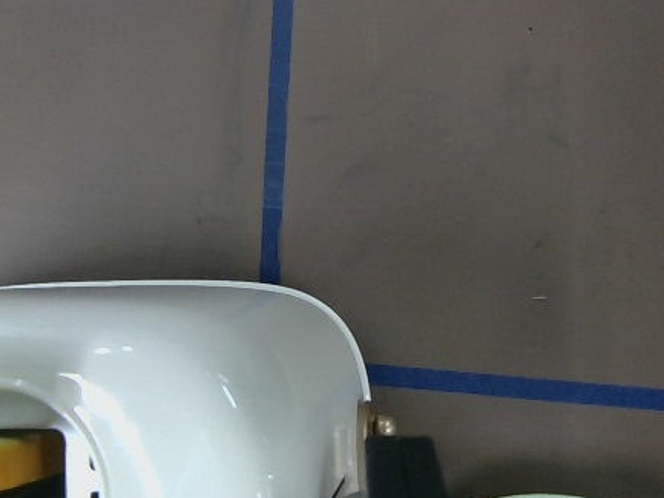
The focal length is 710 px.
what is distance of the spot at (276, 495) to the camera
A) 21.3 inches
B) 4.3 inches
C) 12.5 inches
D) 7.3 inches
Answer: D
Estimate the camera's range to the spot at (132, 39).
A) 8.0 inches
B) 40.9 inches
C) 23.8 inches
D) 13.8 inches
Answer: D
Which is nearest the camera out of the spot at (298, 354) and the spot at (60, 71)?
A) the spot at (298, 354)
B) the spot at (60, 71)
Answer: A
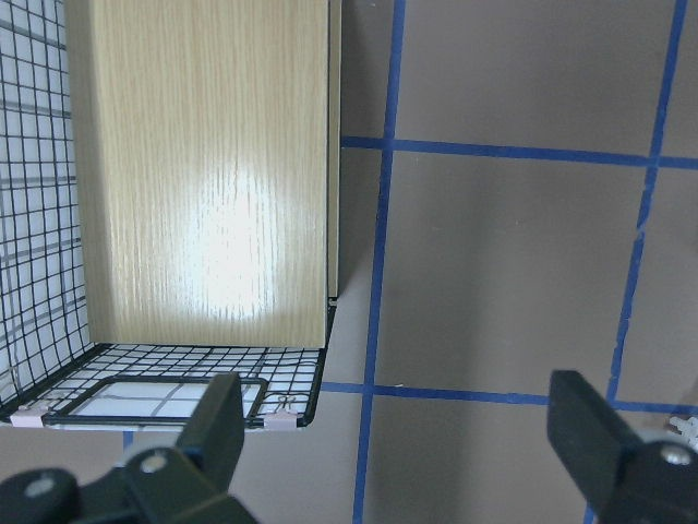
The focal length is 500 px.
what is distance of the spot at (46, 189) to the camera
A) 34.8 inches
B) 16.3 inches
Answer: B
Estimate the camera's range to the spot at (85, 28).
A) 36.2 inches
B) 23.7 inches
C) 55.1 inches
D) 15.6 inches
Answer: D
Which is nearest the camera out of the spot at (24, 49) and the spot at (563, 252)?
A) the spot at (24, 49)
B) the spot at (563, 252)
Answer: A
